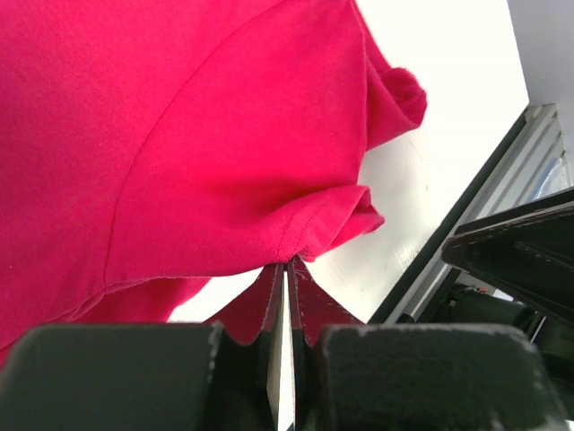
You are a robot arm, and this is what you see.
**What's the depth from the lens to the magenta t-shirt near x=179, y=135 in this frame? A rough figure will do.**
about 163 mm

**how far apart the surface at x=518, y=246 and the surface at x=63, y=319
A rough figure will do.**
about 205 mm

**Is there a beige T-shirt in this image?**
no

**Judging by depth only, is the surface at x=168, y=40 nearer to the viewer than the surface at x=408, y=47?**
yes

